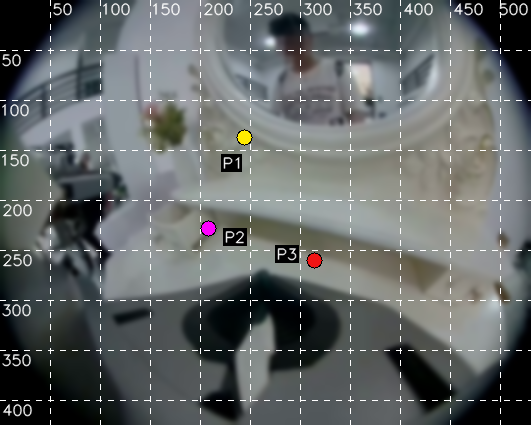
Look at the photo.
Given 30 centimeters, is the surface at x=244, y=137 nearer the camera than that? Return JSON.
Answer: {"value": true}
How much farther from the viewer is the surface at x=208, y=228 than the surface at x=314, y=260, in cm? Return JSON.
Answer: {"value_cm": 7.2}
